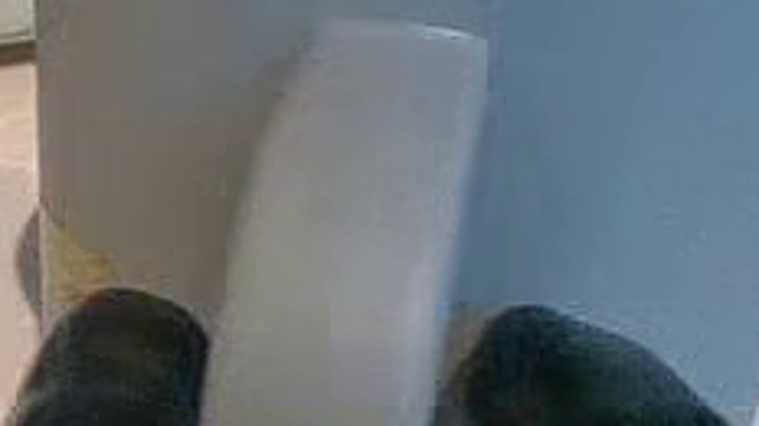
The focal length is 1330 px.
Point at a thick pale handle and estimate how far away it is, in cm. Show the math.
Pixel: (351, 214)
Opposite edges: (215, 351), (438, 386)
Apparent size = sqrt((438 - 215)**2 + (386 - 351)**2) = 226 px
True size ~ 1.2 cm
Distance = focal length * true size / apparent size = 1330 * 1.2 / 226 = 7.1 cm
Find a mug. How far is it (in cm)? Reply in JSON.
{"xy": [440, 21], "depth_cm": 9.2}
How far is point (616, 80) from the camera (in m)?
0.095
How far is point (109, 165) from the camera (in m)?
0.116
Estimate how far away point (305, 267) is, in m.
0.074
